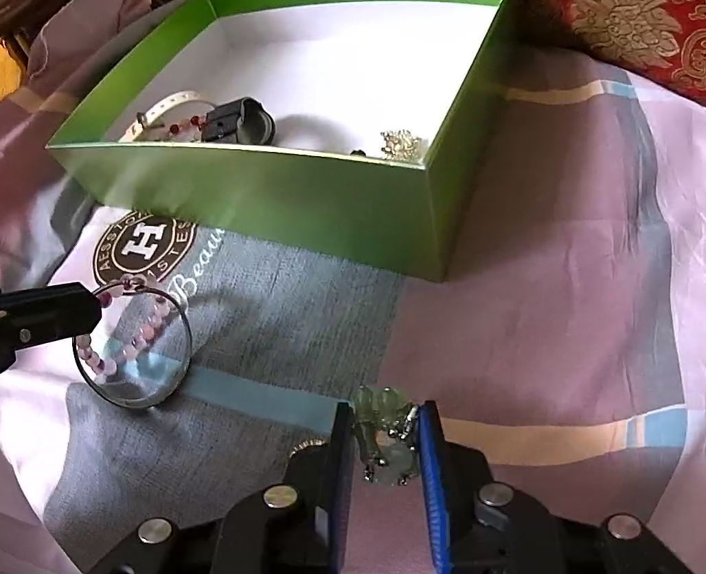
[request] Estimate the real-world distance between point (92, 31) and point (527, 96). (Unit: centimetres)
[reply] 34.4 cm
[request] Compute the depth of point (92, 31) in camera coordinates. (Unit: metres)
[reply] 0.255 m
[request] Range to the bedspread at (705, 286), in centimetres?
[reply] 14.0 cm
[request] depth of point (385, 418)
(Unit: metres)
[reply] 0.119 m
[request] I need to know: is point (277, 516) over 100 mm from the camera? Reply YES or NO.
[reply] NO
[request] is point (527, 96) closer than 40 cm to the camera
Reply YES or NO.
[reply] YES
